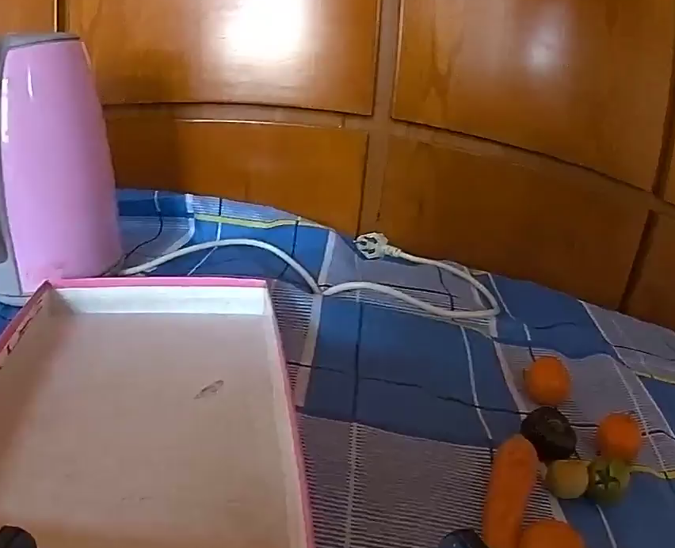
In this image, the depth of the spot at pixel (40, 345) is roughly 297 mm.
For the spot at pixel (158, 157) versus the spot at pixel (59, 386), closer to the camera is the spot at pixel (59, 386).
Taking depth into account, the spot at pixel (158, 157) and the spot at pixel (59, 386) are 352 mm apart.
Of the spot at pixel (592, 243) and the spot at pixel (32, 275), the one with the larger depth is the spot at pixel (592, 243).
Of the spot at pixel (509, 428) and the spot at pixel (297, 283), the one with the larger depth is the spot at pixel (297, 283).
